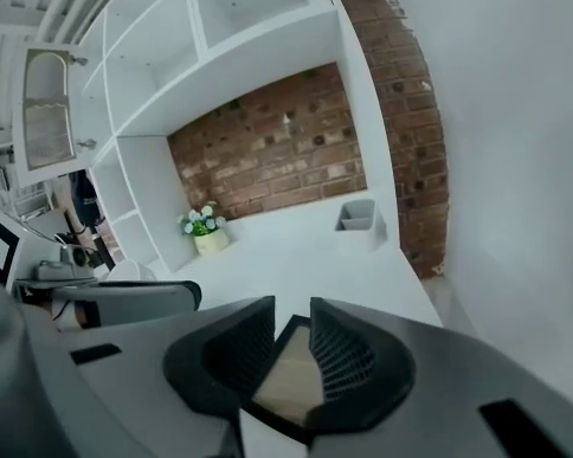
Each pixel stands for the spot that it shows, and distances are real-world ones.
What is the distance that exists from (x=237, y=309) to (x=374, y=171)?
0.417 meters

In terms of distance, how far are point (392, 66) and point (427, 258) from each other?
2.480 ft

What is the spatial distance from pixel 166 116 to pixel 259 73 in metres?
0.323

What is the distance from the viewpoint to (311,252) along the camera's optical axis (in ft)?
1.514

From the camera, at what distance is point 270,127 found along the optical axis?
578 millimetres

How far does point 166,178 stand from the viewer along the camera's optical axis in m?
0.603

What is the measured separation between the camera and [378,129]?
271 mm

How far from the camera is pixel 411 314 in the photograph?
216 millimetres

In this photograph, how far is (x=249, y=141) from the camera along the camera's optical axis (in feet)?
2.026

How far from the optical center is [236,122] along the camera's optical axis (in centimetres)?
59.6

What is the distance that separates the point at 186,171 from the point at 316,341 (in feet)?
2.811

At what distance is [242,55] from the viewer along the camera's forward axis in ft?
0.924

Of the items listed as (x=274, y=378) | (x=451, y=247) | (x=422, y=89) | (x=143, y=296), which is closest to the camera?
(x=143, y=296)

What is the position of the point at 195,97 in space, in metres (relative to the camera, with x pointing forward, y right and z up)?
(0.408, -0.266, 0.369)

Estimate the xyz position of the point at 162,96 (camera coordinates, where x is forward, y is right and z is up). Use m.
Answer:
(0.330, -0.316, 0.321)

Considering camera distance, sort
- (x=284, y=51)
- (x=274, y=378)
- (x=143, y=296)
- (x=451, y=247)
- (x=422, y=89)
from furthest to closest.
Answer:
(x=451, y=247) → (x=422, y=89) → (x=284, y=51) → (x=274, y=378) → (x=143, y=296)

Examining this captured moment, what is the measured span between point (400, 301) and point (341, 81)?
0.634m

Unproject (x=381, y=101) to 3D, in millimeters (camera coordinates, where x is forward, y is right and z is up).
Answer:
(454, 310, 415)

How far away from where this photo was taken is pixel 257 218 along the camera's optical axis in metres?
0.654

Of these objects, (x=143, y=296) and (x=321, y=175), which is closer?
(x=143, y=296)

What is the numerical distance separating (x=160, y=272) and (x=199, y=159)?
0.488 metres

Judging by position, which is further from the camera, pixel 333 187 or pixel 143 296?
pixel 333 187

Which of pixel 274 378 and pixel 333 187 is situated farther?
pixel 333 187
